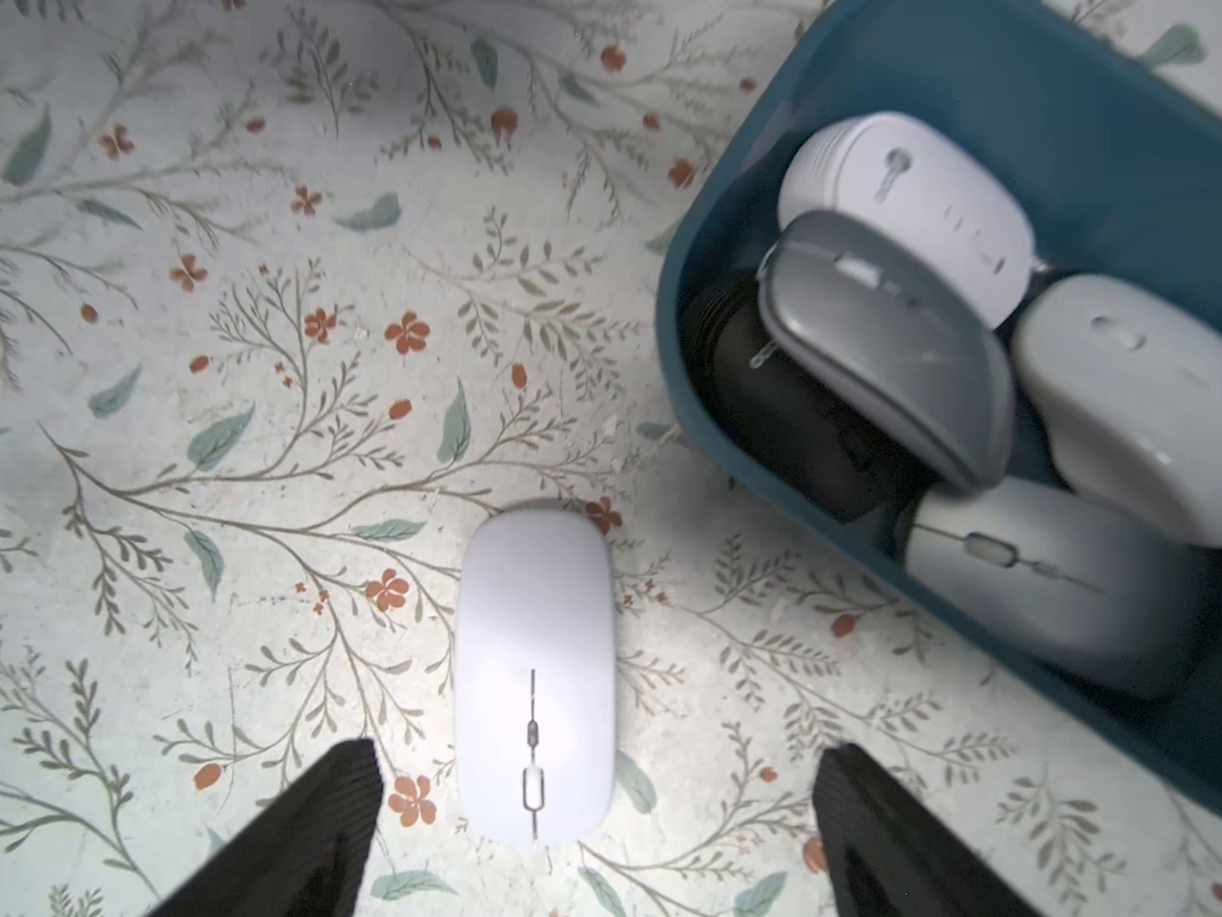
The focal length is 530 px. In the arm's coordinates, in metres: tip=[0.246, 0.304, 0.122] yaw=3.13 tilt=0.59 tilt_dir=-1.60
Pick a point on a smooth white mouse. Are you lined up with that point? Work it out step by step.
Smooth white mouse: at (534, 672)
Spot straight below the gripper: (602, 657)
Offset right in the picture ≈ -0.024 m
Offset up in the picture ≈ -0.004 m
Picture right, in the arm's axes = (cos(yaw), sin(yaw)) = (cos(3.13), sin(3.13)) = (-1.000, 0.012)
Picture up, in the arm's axes = (-sin(yaw), cos(yaw)) = (-0.012, -1.000)
Move = offset right * picture right + offset up * picture up = -0.024 * (-1.000, 0.012) + (-0.004) * (-0.012, -1.000) = (0.024, 0.004) m
Target = tip + move = (0.246, 0.304) + (0.024, 0.004) = (0.270, 0.308) m
Distance to move = sqrt(0.024^2 + 0.004^2) = 0.024 m
Lined up (within 0.02 m)? 0.024 >= 0.02, so no
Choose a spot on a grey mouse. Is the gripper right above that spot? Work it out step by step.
Grey mouse: at (1073, 583)
Spot straight below the gripper: (602, 657)
Offset right in the picture ≈ 0.161 m
Offset up in the picture ≈ 0.026 m
Picture right, in the arm's axes = (cos(yaw), sin(yaw)) = (cos(3.13), sin(3.13)) = (-1.000, 0.012)
Picture up, in the arm's axes = (-sin(yaw), cos(yaw)) = (-0.012, -1.000)
Move = offset right * picture right + offset up * picture up = 0.161 * (-1.000, 0.012) + 0.026 * (-0.012, -1.000) = (-0.161, -0.024) m
Target = tip + move = (0.246, 0.304) + (-0.161, -0.024) = (0.085, 0.280) m
Distance to move = sqrt((-0.161)^2 + (-0.024)^2) = 0.163 m
Lined up (within 0.02 m)? 0.163 >= 0.02, so no
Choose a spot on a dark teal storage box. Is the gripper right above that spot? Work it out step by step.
Dark teal storage box: at (1158, 203)
Spot straight below the gripper: (602, 657)
Offset right in the picture ≈ 0.187 m
Offset up in the picture ≈ 0.146 m
Picture right, in the arm's axes = (cos(yaw), sin(yaw)) = (cos(3.13), sin(3.13)) = (-1.000, 0.012)
Picture up, in the arm's axes = (-sin(yaw), cos(yaw)) = (-0.012, -1.000)
Move = offset right * picture right + offset up * picture up = 0.187 * (-1.000, 0.012) + 0.146 * (-0.012, -1.000) = (-0.189, -0.144) m
Target = tip + move = (0.246, 0.304) + (-0.189, -0.144) = (0.057, 0.160) m
Distance to move = sqrt((-0.189)^2 + (-0.144)^2) = 0.238 m
Lined up (within 0.02 m)? 0.238 >= 0.02, so no
